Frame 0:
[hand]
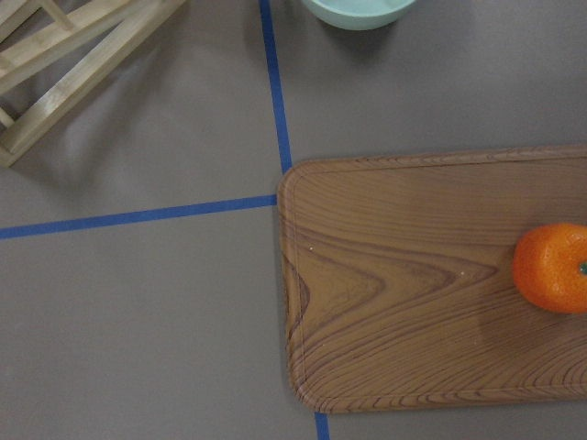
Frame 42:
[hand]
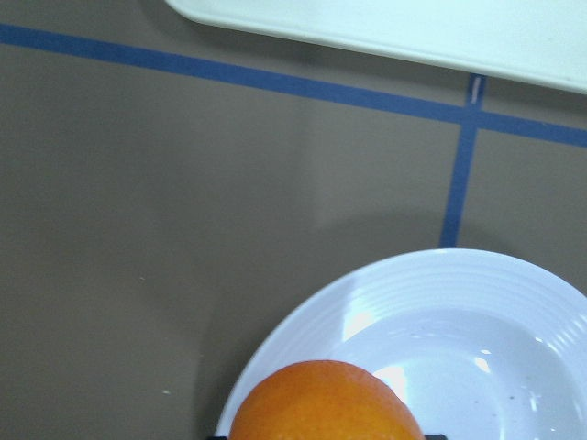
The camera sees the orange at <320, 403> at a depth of 136 mm.
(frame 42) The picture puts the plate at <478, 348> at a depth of 229 mm.
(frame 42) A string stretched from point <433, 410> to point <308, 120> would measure 172 mm.
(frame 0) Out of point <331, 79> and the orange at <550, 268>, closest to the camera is the orange at <550, 268>.
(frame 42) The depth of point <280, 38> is 232 mm.
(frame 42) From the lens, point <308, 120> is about 235 mm away.
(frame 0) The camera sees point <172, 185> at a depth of 376 mm.
